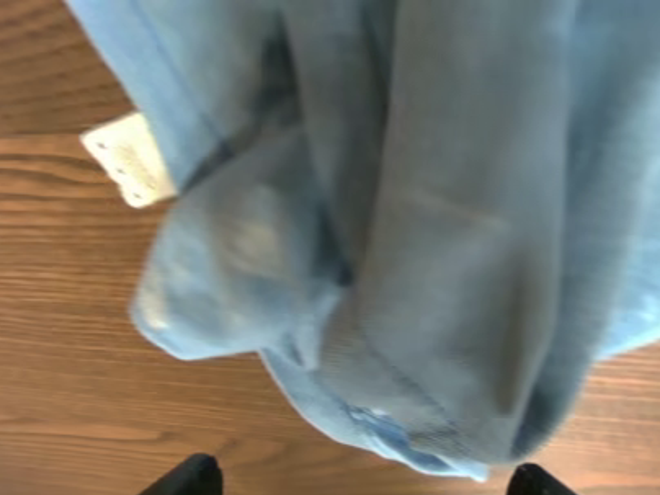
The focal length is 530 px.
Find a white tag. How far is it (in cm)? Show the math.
Pixel: (121, 146)
Endpoints: (110, 123), (146, 205)
Size in pixels = √((146 - 110)² + (205 - 123)²) = 90 px
Actual size ≈ 2.7 cm
Distance = focal length · actual size / size in pixels = 530 · 2.7 / 90 = 15.9 cm
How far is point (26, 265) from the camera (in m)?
0.20
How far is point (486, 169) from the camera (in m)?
0.11
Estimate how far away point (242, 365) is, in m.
0.22
